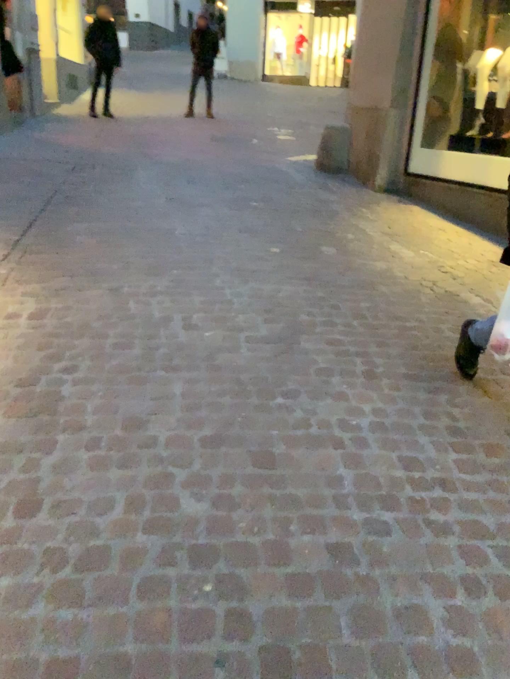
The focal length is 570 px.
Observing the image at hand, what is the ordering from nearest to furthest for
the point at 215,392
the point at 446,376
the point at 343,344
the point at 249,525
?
the point at 249,525 → the point at 215,392 → the point at 446,376 → the point at 343,344

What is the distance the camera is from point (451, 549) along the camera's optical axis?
66.4 inches

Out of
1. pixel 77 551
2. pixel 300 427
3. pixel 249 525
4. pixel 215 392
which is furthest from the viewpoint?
pixel 215 392

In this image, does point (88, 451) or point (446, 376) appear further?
point (446, 376)

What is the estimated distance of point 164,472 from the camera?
186cm

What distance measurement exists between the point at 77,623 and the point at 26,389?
1162mm

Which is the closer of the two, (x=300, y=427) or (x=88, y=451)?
(x=88, y=451)

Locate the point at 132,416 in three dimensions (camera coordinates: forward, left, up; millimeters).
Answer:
(2152, 461, -322)

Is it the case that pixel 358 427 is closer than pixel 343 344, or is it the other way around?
pixel 358 427

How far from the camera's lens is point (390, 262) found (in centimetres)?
416

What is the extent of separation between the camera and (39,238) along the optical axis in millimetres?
4039

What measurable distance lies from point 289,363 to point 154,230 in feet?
6.77

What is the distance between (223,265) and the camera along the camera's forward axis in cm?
371

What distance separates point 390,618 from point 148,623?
0.61 m

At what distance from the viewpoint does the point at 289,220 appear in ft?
15.8

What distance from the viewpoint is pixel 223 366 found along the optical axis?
256cm

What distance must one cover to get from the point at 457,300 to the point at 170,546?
2.70 metres

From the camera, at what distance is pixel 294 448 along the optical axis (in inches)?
80.4

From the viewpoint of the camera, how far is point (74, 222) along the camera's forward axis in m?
4.39

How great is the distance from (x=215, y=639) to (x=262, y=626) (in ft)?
0.40

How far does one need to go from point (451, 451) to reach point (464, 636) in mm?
822

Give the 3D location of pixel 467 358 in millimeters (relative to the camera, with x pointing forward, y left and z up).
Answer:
(2646, -999, -122)

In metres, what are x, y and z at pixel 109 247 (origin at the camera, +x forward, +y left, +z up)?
(3.91, 1.00, 0.59)
